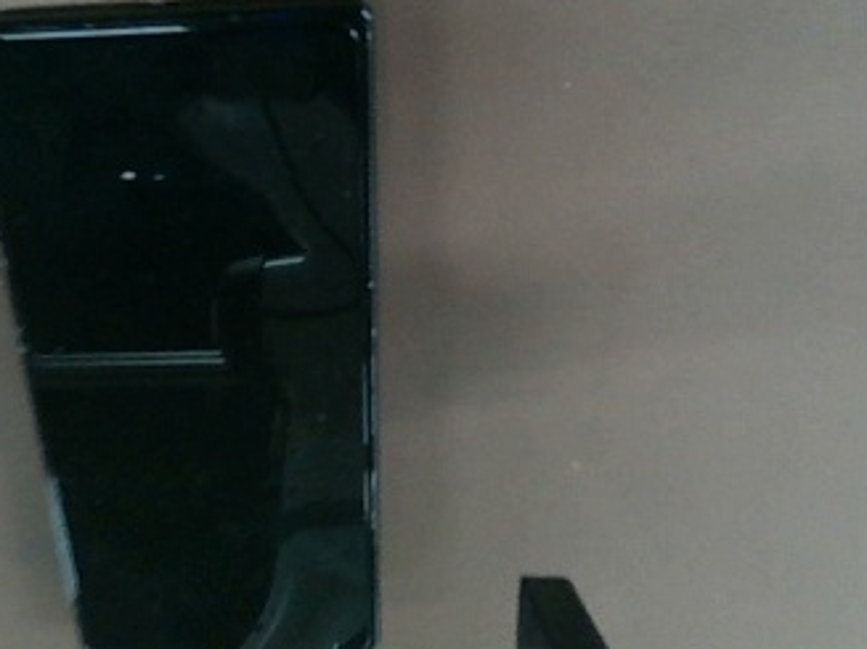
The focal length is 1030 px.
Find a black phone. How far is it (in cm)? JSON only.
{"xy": [176, 149], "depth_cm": 18.4}
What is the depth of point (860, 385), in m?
0.225
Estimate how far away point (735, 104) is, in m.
0.193
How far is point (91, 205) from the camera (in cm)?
18.8
